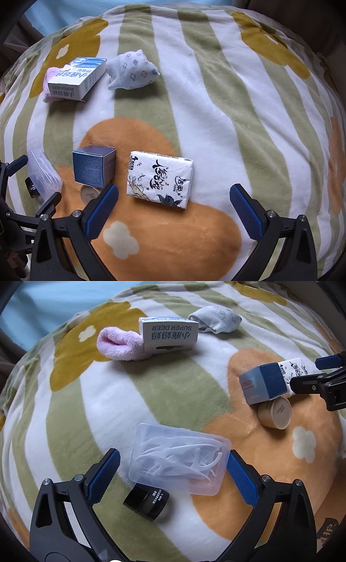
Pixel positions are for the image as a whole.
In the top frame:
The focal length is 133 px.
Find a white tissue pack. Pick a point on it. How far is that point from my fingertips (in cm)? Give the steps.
Where the fingertips would meet: at (174, 184), depth ≈ 12.9 cm
White tissue pack: at (160, 179), depth ≈ 11.9 cm
Ahead = object depth − fingertip depth = 11.9 − 12.9 = -1.0 cm
Right of the fingertips ≈ -1.3 cm
Down from the fingertips ≈ -0.8 cm
Straight-line distance = √(ahead² + right² + down²) = √((-1.0)² + (-1.3)² + (-0.8)²) = 1.8 cm
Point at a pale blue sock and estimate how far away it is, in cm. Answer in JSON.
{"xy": [132, 70], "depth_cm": 13.1}
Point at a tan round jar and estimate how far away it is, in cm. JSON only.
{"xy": [89, 194], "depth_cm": 11.6}
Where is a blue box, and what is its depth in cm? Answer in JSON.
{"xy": [94, 168], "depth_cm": 10.9}
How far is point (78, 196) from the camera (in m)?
0.135
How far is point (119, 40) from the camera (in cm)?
17.8
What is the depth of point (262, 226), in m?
0.056
